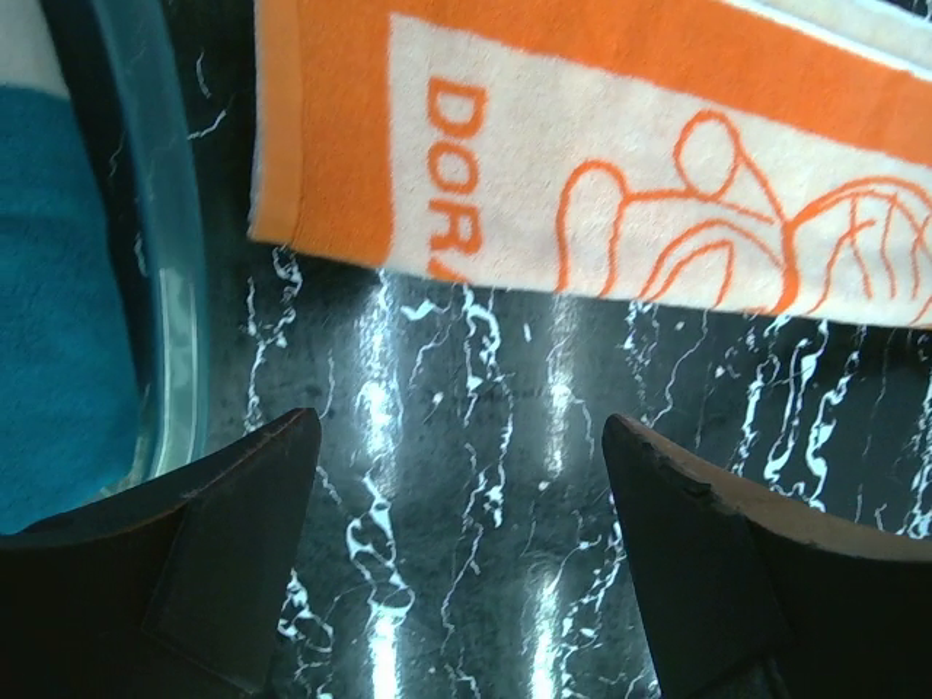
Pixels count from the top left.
Query: Looking at the gripper, is the teal towel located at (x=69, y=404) off to its left or its right?
Result: Confirmed: left.
Query: how far forward must the claw go to be level with the teal towel
Result: 0.8 inches ahead.
